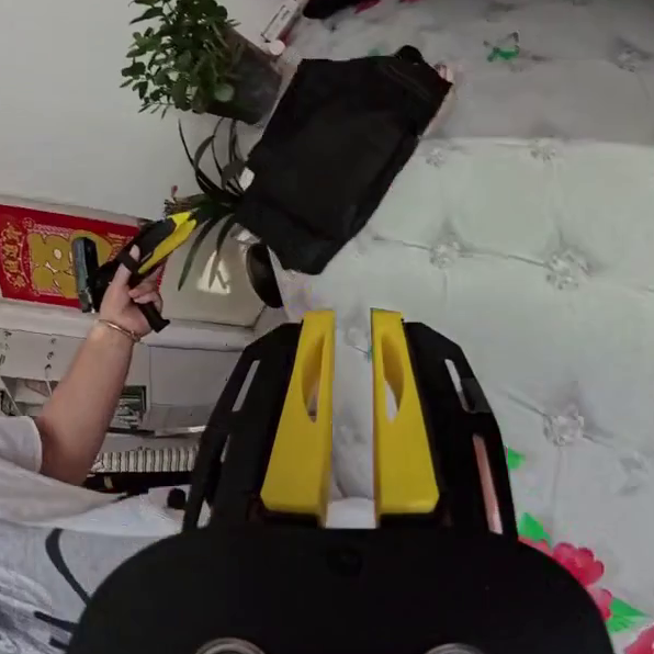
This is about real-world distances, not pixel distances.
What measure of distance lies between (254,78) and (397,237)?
0.603m

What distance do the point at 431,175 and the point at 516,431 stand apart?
0.887 feet

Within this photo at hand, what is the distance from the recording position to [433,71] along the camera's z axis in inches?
11.01

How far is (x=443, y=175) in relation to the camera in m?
0.293

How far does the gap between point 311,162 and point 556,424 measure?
15.60 inches

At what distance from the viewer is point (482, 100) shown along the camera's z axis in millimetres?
256

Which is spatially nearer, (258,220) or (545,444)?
(545,444)

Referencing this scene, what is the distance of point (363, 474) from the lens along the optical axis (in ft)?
1.033

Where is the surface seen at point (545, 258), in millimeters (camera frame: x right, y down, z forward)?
(177, -55, 209)

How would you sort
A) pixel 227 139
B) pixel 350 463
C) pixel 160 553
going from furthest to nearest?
pixel 227 139 → pixel 350 463 → pixel 160 553

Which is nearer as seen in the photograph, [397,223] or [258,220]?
[397,223]

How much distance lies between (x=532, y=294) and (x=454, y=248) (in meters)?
0.089

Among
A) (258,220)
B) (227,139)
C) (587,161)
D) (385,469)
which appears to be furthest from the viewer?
(227,139)

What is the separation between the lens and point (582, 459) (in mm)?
171

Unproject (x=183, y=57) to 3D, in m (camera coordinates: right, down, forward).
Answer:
(-0.298, -0.553, 0.449)

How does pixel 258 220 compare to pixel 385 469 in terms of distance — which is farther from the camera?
pixel 258 220

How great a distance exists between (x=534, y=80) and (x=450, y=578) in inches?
15.19

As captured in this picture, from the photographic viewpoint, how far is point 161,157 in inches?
39.55

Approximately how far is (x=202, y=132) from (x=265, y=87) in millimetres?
449

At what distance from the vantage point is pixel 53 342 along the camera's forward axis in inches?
53.19

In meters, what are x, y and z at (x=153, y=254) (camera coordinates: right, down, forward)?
(-0.204, -0.085, 0.324)

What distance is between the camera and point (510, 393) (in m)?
0.224

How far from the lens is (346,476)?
0.336 meters
